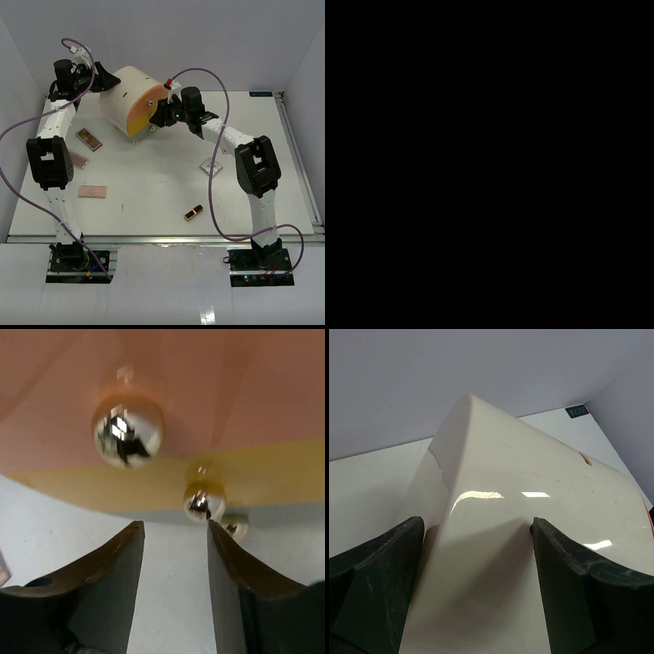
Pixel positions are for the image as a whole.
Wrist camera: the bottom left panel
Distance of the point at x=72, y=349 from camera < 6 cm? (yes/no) No.
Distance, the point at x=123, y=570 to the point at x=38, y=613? Approx. 55 mm.
